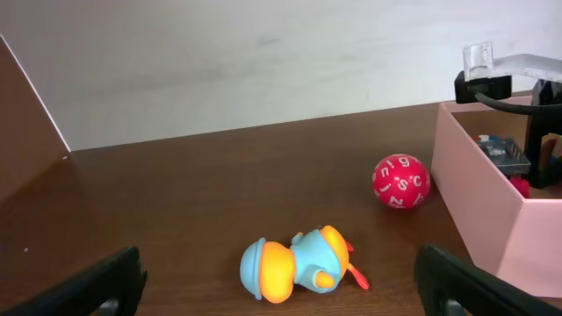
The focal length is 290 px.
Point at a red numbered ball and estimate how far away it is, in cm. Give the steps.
Pixel: (400, 175)
Endpoints: (372, 181), (429, 181)
Span in pixels = 429 - 372 = 57 px
Real span ≈ 6.2 cm
Distance from the camera = focal length × real span / span in pixels = 290 × 6.2 / 57 = 31.5 cm
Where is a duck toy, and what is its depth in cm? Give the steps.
Pixel: (311, 264)
Endpoints: (240, 274), (349, 257)
Span in pixels = √((349 - 240)² + (274 - 257)²) = 110 px
Real span ≈ 10.2 cm
Distance from the camera = focal length × real span / span in pixels = 290 × 10.2 / 110 = 26.9 cm
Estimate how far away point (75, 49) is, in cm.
58.5
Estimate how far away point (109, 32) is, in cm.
56.5
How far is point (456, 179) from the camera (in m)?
0.299
